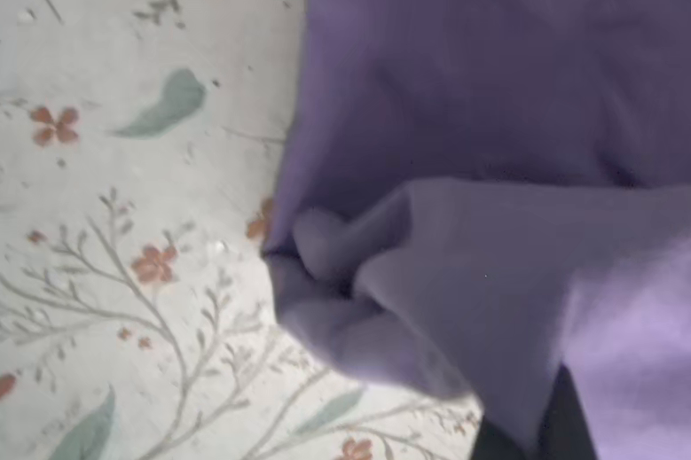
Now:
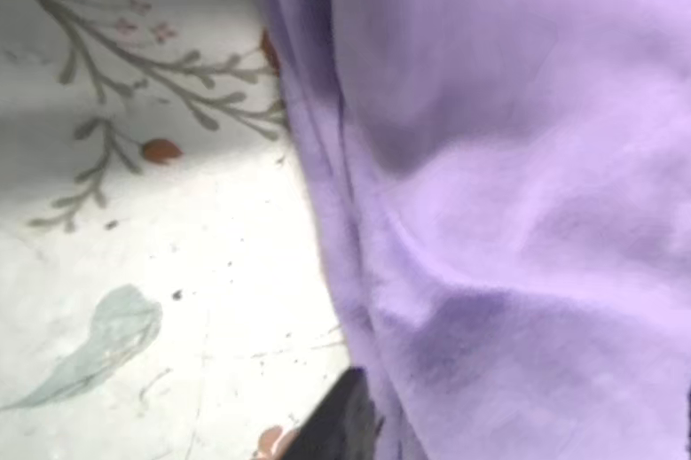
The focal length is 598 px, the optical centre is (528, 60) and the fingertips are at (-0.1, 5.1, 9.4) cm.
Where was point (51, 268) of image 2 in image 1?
[143, 46]
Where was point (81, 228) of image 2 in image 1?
[163, 23]
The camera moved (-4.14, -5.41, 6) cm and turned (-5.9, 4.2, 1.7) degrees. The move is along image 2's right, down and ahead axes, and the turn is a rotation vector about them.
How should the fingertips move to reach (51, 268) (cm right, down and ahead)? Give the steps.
Match in image 1: (143, 46)
Lens distortion: small
With the camera's turn undone = (143, 46) rotated by (5.9, -4.2, -1.7) degrees = (74, -6)
Shift in y = -6 − 268 = -274 px
Pixels from centre = -6 − 60 = -66 px
Depth = (focal length × move down − pixels from centre × move ahead) / shift = (598 × (-5.41) − (-66) × 6) / (-274) = (-3235.18 − (-396)) / (-274) = -2839.18 / (-274) = 10.4 cm
Right of the camera ≈ -8.3 cm
Down from the camera ≈ 3.4 cm
Offset = (right, down, depth) − fingertips = (-8.3, 3.4, 10.4) − (-0.1, 5.1, 9.4) = (-8.2, -1.7, 1.0) cm
Between the fingers? no
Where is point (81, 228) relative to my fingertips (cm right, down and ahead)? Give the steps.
Match in image 1: (163, 23)
Lens distortion: small
With the camera's turn undone = (163, 23) rotated by (5.9, -4.2, -1.7) degrees = (93, -31)
Shift in y = -31 − 228 = -259 px
Pixels from centre = -31 − 60 = -91 px
Depth = (focal length × move down − pixels from centre × move ahead) / shift = (598 × (-5.41) − (-91) × 6) / (-259) = (-3235.18 − (-546)) / (-259) = -2689.18 / (-259) = 10.4 cm
Right of the camera ≈ -7.8 cm
Down from the camera ≈ 2.7 cm
Offset = (right, down, depth) − fingertips = (-7.8, 2.7, 10.4) − (-0.1, 5.1, 9.4) = (-7.7, -2.4, 1.0) cm
Between the fingers? no
